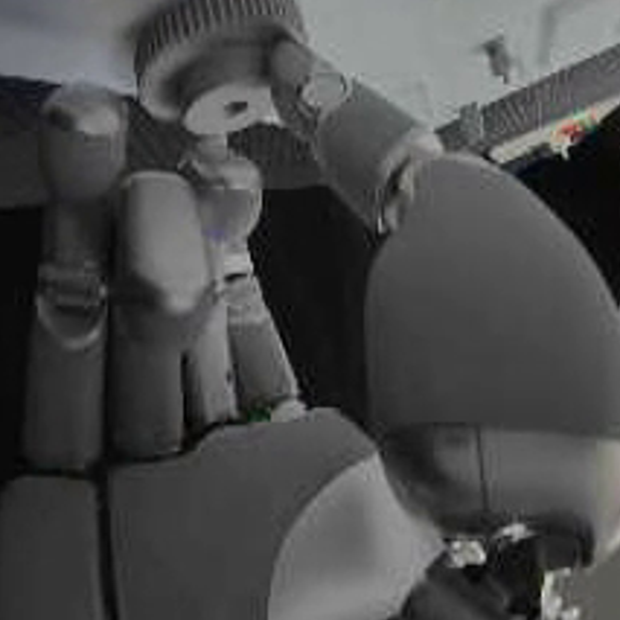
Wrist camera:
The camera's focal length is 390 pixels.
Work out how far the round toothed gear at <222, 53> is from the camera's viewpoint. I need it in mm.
Roughly 102 millimetres.

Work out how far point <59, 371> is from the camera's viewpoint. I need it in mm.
Roughly 74 millimetres.

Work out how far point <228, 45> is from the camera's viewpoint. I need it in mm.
Roughly 102 millimetres.

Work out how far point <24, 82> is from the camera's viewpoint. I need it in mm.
Roughly 107 millimetres.

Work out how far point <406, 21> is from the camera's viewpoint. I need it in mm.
Roughly 141 millimetres.

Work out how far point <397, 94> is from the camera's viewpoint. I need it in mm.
Roughly 227 millimetres.

